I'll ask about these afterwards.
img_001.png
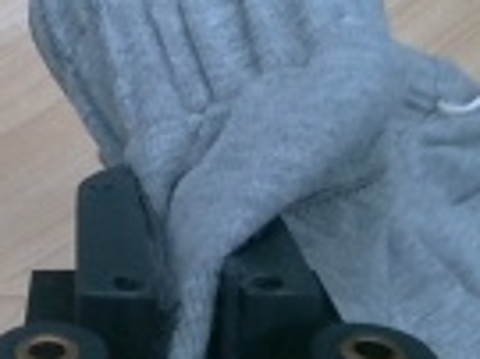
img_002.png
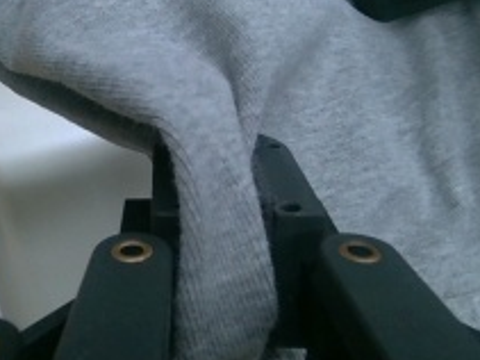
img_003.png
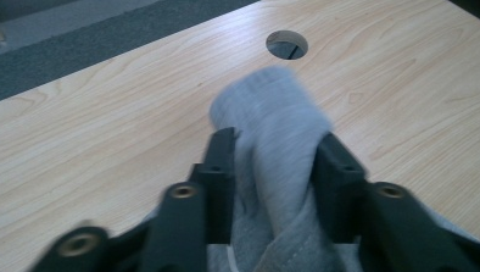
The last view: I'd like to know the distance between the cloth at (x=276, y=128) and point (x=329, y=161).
The distance is about 3.1 centimeters.

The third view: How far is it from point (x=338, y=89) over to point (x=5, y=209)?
approx 31.4 centimeters

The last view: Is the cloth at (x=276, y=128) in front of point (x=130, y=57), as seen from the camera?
yes

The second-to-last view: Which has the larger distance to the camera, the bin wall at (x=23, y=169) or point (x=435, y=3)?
The bin wall at (x=23, y=169) is farther.

